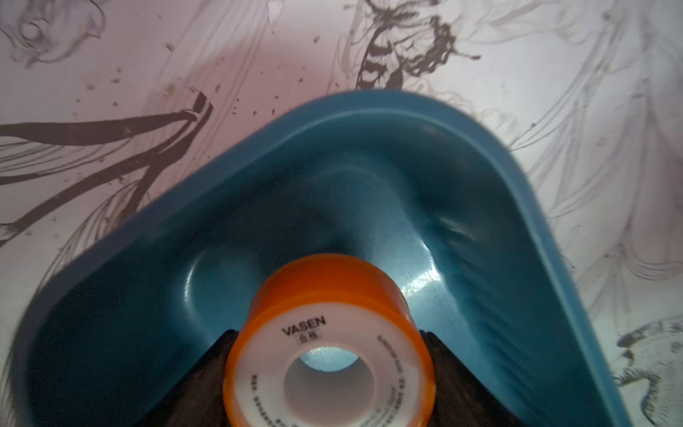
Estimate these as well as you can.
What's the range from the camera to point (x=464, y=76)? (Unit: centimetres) 11.8 cm.
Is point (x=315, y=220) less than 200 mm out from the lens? yes
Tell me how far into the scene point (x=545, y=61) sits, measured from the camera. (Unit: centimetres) Point (x=545, y=61) sits about 11.9 cm away.
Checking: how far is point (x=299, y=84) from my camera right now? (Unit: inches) Roughly 4.5 in.
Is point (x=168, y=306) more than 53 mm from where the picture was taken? yes
